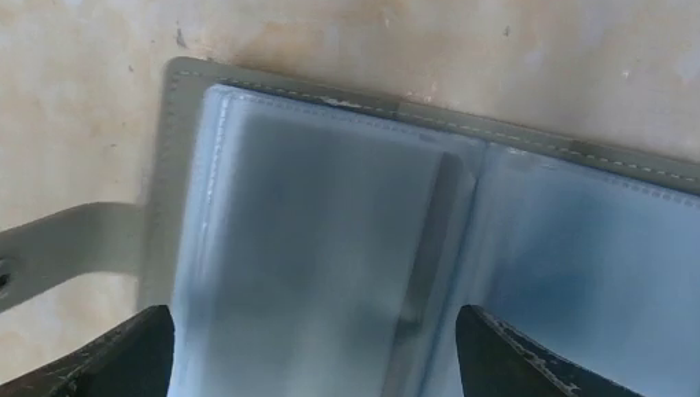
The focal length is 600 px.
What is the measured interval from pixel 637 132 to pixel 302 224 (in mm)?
83

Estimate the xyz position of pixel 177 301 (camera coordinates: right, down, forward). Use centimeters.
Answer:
(-4.9, 2.9, 16.5)

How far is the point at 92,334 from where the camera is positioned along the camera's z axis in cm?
18.9

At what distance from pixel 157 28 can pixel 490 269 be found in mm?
112

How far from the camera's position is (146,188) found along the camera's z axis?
17.6 centimetres

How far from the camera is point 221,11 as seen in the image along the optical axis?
0.16 metres

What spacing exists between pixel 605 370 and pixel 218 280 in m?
0.10

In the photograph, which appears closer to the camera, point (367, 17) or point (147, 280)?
point (367, 17)

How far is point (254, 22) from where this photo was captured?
0.16 m

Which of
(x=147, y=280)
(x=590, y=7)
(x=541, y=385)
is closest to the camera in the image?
(x=541, y=385)

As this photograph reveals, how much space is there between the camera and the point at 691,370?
0.466 ft

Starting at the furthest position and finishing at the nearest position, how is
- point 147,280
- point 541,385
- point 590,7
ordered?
point 147,280, point 590,7, point 541,385

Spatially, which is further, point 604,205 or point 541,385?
point 604,205

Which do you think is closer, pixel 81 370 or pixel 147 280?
pixel 81 370

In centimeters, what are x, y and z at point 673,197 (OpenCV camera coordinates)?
(7.4, 0.0, 13.9)

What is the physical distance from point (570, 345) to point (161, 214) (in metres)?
0.12

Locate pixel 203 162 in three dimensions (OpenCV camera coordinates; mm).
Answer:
(-39, -9, 157)

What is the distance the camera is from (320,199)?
0.15m

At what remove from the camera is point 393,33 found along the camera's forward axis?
152 millimetres

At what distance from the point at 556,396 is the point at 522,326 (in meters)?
0.06

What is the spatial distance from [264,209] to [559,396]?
8.8cm

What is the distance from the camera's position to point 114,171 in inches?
6.99

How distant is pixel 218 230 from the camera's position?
0.509ft
